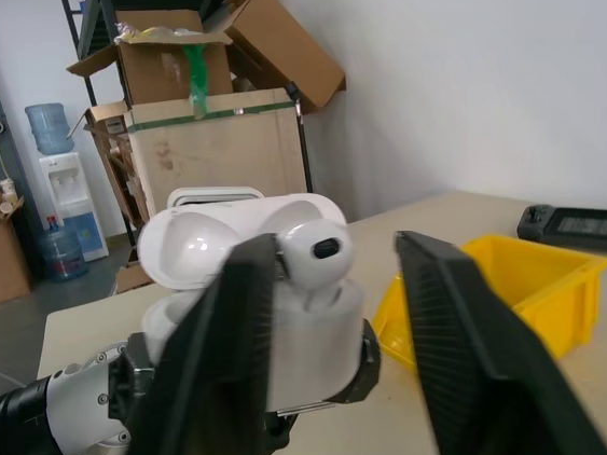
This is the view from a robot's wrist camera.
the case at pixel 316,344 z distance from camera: 4.4 in
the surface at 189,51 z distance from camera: 38.5 in
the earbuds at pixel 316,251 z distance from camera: 4.0 in
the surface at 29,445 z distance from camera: 8.9 in
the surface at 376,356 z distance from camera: 6.0 in
